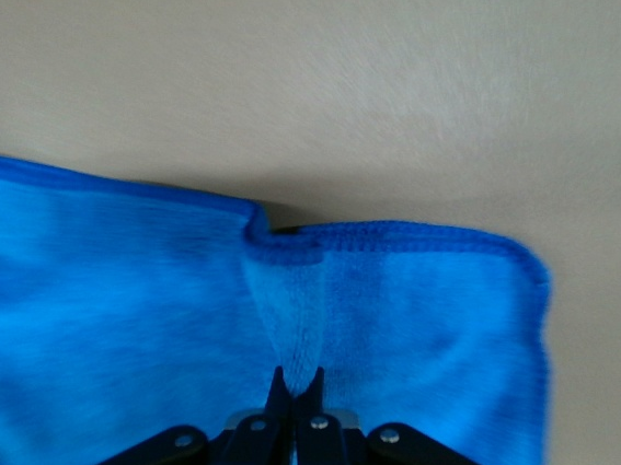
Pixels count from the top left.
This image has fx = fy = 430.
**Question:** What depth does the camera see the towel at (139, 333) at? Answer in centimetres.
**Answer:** 17.2 centimetres.

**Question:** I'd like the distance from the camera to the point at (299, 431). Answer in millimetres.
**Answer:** 113 millimetres.

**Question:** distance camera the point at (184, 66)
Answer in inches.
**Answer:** 6.0 inches.

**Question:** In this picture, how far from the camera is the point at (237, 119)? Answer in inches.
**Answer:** 6.1 inches.

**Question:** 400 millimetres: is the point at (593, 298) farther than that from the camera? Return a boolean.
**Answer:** False

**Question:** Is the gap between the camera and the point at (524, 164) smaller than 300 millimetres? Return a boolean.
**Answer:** True

